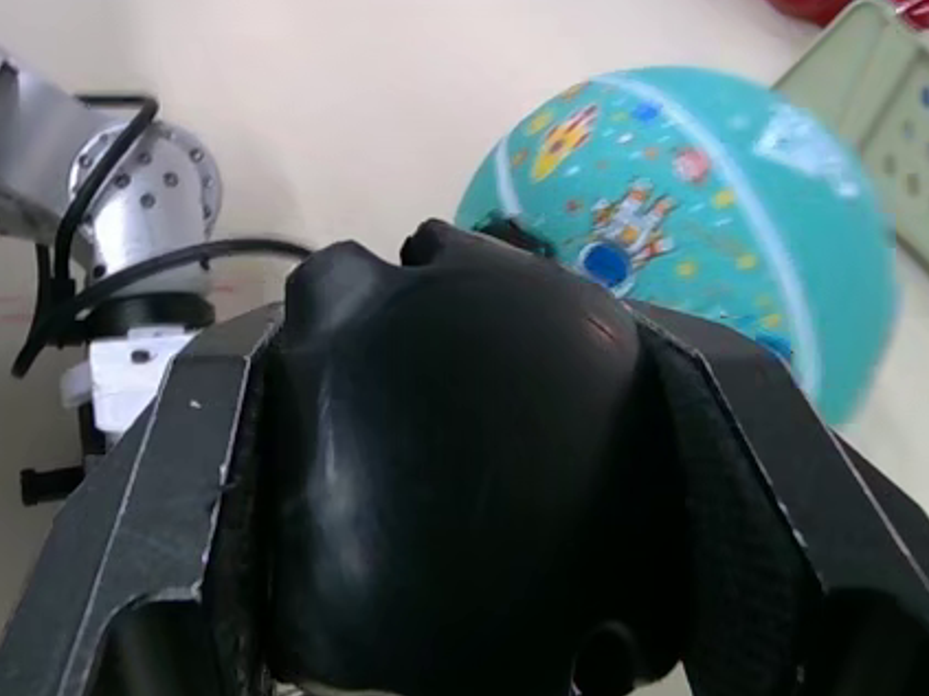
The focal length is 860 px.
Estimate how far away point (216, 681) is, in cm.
5.9
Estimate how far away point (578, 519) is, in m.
0.070
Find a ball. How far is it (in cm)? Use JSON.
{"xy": [679, 185], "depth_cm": 27.4}
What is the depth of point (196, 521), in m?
0.061
